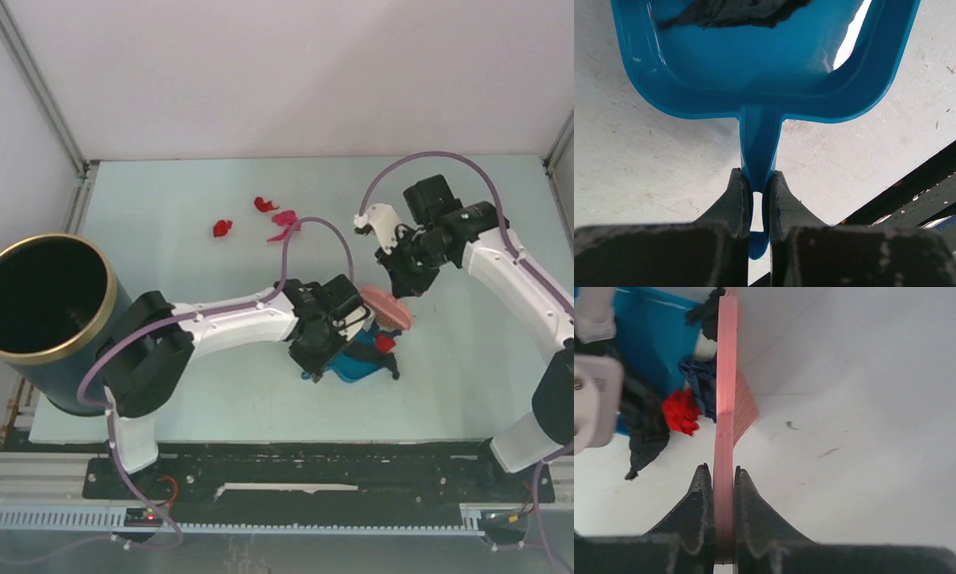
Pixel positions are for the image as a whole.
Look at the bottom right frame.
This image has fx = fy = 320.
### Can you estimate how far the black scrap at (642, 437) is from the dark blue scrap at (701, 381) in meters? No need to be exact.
roughly 0.07 meters

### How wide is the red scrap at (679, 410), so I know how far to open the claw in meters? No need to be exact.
roughly 0.03 meters

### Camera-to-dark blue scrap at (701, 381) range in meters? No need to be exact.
roughly 0.27 meters

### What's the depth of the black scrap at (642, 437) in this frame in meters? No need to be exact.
roughly 0.29 meters

